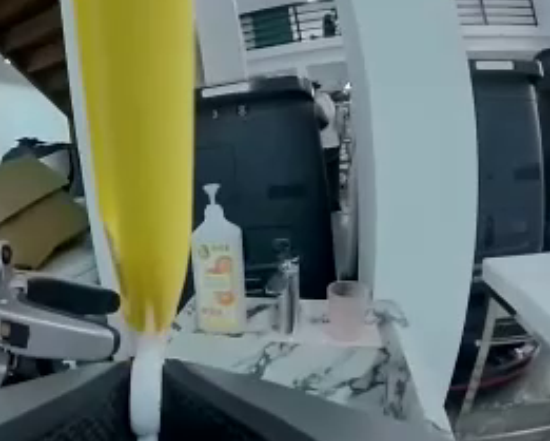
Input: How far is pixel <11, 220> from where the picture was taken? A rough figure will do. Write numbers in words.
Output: Ninety centimetres
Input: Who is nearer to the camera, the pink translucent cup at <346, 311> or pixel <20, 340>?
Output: Pixel <20, 340>
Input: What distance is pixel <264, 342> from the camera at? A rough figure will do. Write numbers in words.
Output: Sixty-four centimetres
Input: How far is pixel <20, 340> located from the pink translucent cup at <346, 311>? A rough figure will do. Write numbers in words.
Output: Sixty-one centimetres
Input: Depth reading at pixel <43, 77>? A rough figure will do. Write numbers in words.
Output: Two hundred eight centimetres
